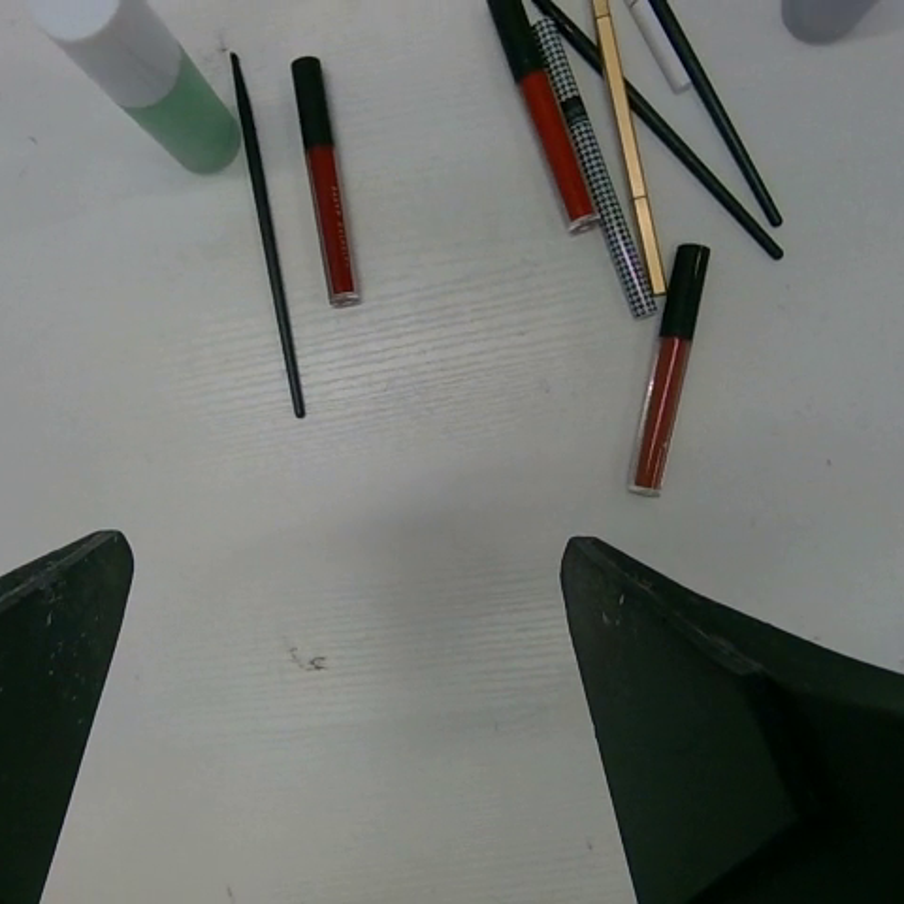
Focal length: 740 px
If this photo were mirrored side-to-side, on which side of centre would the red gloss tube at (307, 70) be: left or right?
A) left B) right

B)

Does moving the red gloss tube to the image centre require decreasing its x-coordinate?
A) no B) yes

A)

